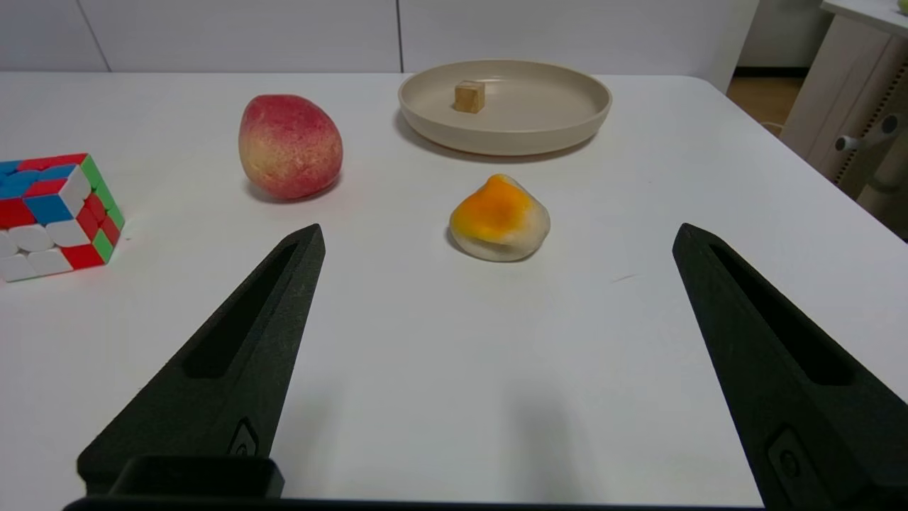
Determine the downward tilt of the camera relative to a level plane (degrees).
38 deg.
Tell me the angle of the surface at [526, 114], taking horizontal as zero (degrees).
1 deg.
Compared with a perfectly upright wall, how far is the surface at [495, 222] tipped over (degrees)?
34 deg.
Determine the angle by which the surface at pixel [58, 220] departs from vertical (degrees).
1 deg.
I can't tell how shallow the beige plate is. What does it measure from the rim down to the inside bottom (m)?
0.029 metres.
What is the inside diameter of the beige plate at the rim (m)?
0.201 metres.
